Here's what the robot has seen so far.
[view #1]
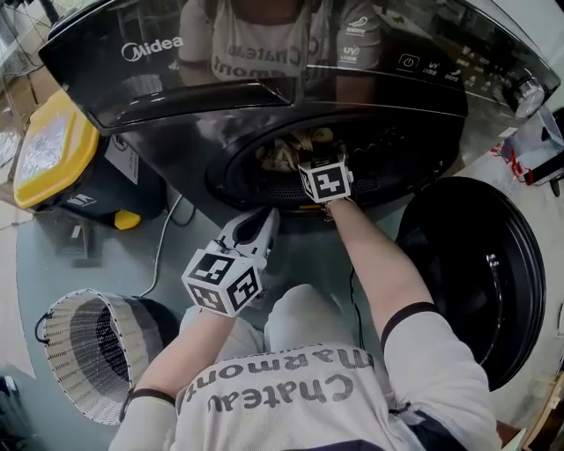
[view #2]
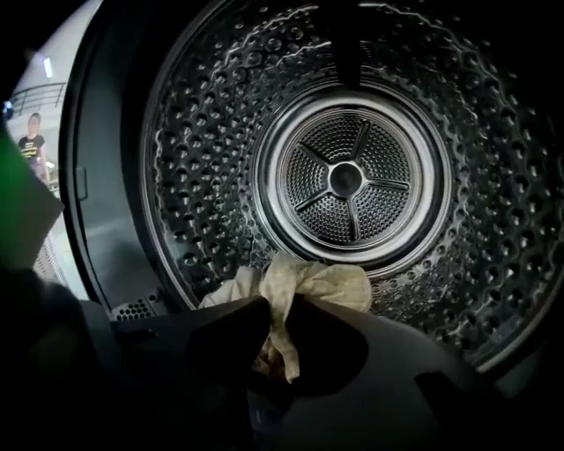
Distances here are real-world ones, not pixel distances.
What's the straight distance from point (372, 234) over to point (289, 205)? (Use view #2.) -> 25.7 cm
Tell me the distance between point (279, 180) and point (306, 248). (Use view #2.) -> 22.5 cm
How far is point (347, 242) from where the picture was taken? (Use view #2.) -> 36.2 cm
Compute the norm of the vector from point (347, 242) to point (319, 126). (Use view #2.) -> 34.4 cm
